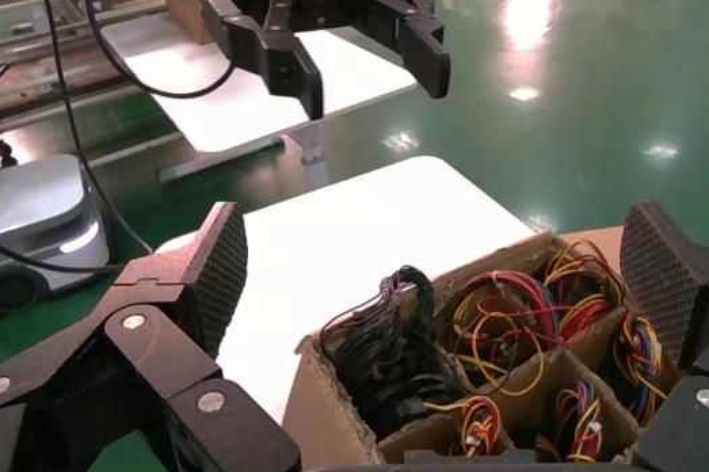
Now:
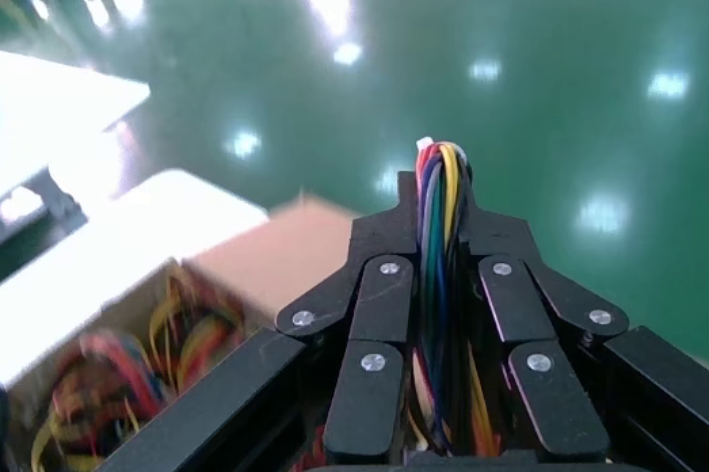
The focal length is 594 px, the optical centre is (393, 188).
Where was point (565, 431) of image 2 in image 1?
on the gripper
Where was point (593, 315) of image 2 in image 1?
on the gripper
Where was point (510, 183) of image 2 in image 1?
hidden
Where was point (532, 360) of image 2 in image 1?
on the gripper
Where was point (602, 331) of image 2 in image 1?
on the gripper
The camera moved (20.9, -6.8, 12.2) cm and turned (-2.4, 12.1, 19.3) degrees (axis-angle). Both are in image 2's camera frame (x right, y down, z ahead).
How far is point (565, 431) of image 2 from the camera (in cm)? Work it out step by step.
In image 1: it moves with the camera, so can't triangulate
Depth by eye ≈ 7.5 cm
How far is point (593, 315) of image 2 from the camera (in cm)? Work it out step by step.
In image 1: it moves with the camera, so can't triangulate
Depth by eye ≈ 10.0 cm
